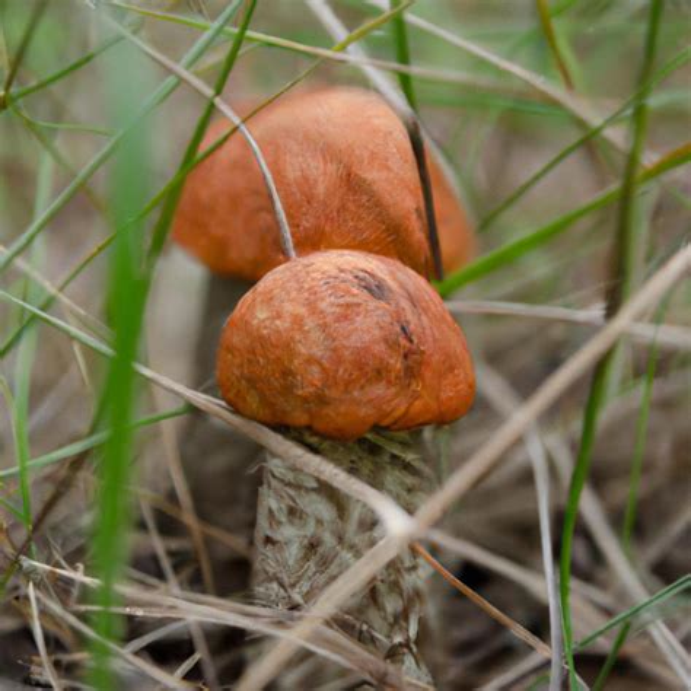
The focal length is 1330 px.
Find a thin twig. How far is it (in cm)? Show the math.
Position in the image: (484, 604)
Opposite edges: (411, 545), (550, 656)
Apparent size = sqrt((550 - 411)^2 + (656 - 545)^2) = 178 px
True size ≈ 3.4 cm
Distance from the camera = focal length * true size / apparent size = 1330 * 3.4 / 178 = 25.4 cm
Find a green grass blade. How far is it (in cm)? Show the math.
Position in the image: (556, 226)
Opposite edges: (439, 290), (690, 150)
Apparent size = sqrt((690 - 439)^2 + (290 - 150)^2) = 287 px
True size ≈ 5.9 cm
Distance from the camera = focal length * true size / apparent size = 1330 * 5.9 / 287 = 27.3 cm
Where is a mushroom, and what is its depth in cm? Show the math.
Position in the image: (322, 210)
Opposite edges: (200, 512), (366, 92)
Apparent size = sqrt((366 - 200)^2 + (512 - 92)^2) = 452 px
True size ≈ 10.1 cm
Distance from the camera = focal length * true size / apparent size = 1330 * 10.1 / 452 = 29.7 cm
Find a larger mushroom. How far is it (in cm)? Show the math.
Position in the image: (352, 414)
Opposite edges: (340, 251), (360, 639)
Apparent size = sqrt((360 - 340)^2 + (639 - 251)^2) = 389 px
True size ≈ 7.4 cm
Distance from the camera = focal length * true size / apparent size = 1330 * 7.4 / 389 = 25.3 cm
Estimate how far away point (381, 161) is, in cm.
28.3
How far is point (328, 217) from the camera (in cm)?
27.8
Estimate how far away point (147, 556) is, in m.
0.324
